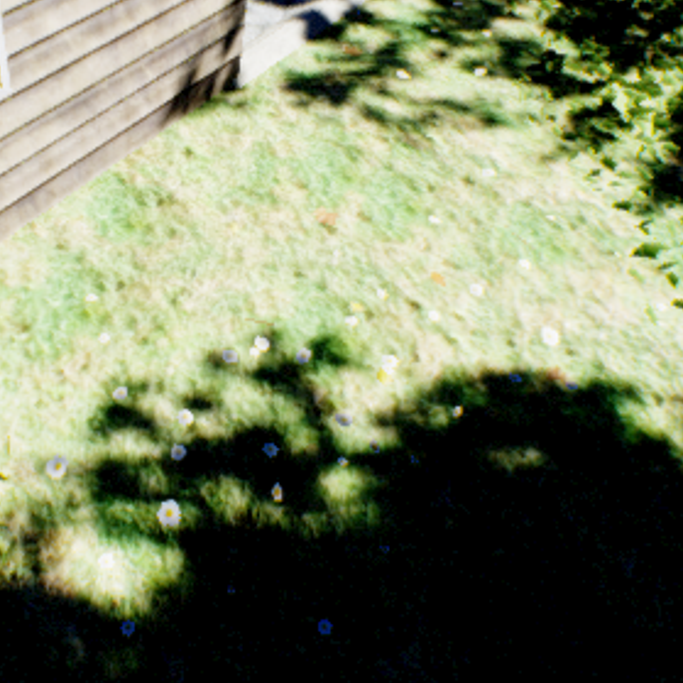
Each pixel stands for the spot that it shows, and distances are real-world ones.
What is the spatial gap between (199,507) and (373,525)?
2.56ft

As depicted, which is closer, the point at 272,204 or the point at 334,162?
the point at 272,204

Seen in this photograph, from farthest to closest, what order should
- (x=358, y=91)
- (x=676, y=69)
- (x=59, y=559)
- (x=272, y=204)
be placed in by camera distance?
1. (x=676, y=69)
2. (x=358, y=91)
3. (x=272, y=204)
4. (x=59, y=559)

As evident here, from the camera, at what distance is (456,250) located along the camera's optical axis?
16.2 ft

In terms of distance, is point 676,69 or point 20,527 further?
point 676,69

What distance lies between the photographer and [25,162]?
407cm

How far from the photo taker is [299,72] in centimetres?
581

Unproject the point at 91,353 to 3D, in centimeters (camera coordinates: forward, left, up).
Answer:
(398, 130, -7)

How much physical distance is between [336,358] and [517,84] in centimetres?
312

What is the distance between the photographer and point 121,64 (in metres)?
4.30

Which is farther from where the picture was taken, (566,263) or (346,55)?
(346,55)

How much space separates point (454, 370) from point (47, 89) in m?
2.64

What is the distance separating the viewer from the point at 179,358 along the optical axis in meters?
4.08

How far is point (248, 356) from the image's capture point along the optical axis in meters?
4.17

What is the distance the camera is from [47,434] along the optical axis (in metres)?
3.68

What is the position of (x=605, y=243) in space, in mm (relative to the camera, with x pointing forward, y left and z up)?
(5216, -1615, 644)

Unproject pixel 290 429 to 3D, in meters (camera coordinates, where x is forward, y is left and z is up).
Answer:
(3.97, 0.27, -0.41)

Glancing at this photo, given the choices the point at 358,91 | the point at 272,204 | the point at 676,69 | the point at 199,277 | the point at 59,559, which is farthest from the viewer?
the point at 676,69

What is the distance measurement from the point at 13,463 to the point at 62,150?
5.96 ft

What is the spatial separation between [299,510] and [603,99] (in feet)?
13.7

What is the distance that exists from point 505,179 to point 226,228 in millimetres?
1982

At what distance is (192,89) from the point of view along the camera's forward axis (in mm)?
5133

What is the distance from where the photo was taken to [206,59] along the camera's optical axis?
508 centimetres
